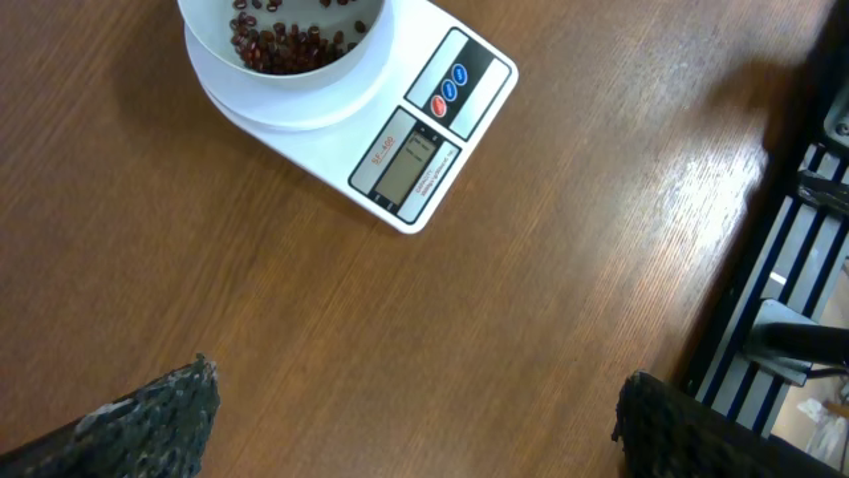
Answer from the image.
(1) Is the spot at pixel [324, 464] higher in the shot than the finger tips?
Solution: no
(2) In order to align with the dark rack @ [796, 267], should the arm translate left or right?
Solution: right
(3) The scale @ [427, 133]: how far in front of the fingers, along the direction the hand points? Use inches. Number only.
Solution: 9.5
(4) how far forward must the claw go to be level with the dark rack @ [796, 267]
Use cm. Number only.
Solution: 20.7
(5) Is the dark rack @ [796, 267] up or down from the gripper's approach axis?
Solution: down
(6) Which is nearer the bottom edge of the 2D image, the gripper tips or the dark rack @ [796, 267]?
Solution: the gripper tips
